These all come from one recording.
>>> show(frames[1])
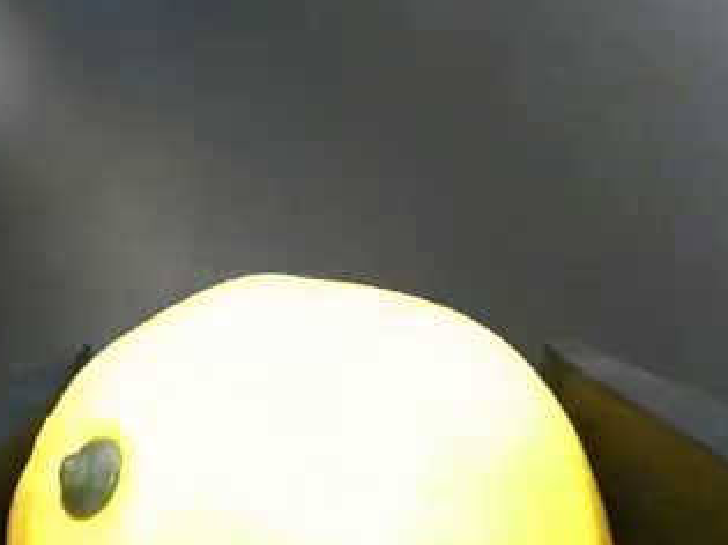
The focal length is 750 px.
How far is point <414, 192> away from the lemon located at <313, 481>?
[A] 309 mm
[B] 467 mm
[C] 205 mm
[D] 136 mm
D
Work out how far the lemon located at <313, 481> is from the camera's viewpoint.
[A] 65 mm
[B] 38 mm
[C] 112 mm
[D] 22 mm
A
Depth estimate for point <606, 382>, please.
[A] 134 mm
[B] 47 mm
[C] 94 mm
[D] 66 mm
C
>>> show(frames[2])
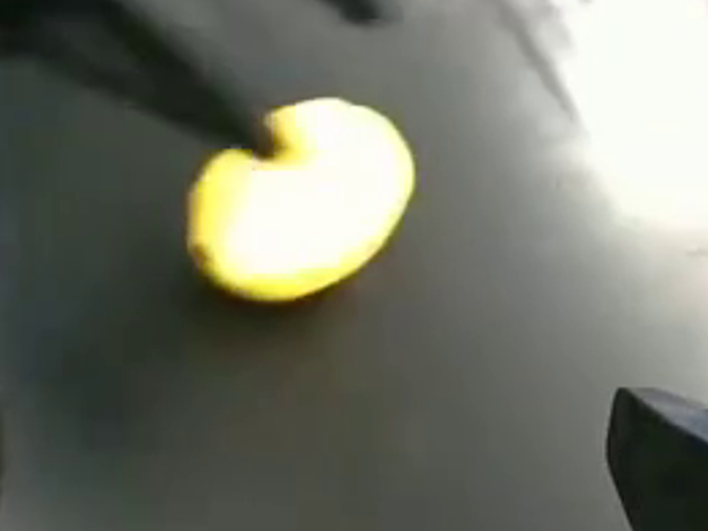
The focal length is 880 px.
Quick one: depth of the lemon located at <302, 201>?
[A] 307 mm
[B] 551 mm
A
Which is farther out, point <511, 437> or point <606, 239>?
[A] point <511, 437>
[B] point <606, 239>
B
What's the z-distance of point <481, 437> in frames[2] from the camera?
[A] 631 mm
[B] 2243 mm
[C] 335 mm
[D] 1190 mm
C
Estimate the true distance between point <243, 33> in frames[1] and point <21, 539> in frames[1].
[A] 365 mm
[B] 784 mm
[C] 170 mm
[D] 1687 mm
C
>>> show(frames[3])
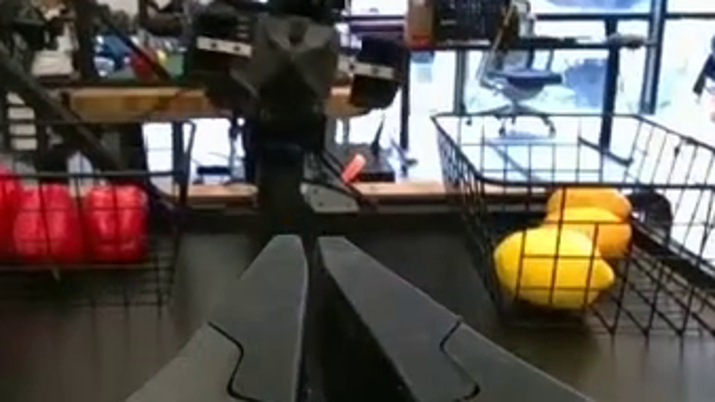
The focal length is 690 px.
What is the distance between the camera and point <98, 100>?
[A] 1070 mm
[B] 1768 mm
B
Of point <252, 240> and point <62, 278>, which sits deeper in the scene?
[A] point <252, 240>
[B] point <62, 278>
A
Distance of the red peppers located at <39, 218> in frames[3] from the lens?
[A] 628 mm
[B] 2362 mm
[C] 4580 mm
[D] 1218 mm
A
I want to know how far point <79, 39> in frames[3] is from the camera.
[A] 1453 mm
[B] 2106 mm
B
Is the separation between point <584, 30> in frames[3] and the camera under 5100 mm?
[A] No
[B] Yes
B
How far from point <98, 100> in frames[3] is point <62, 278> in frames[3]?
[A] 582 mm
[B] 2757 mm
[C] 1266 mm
C
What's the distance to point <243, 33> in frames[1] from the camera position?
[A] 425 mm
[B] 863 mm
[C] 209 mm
C
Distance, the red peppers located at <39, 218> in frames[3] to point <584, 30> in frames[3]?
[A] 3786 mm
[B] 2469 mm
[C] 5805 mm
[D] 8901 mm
A
